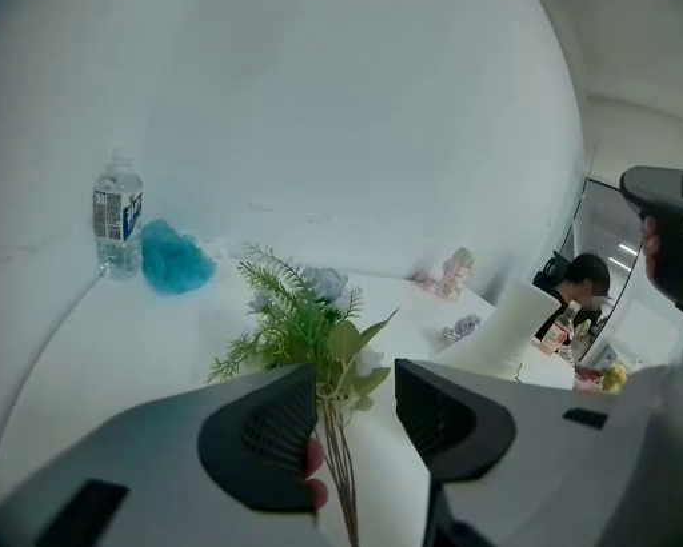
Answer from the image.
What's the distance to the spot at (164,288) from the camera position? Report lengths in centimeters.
25.9
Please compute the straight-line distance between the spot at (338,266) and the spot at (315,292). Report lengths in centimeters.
40.2
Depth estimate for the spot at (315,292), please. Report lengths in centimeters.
16.5
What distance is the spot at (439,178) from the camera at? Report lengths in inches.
21.4
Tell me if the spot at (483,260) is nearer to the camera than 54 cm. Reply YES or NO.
NO
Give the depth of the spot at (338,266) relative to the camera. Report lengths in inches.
22.3
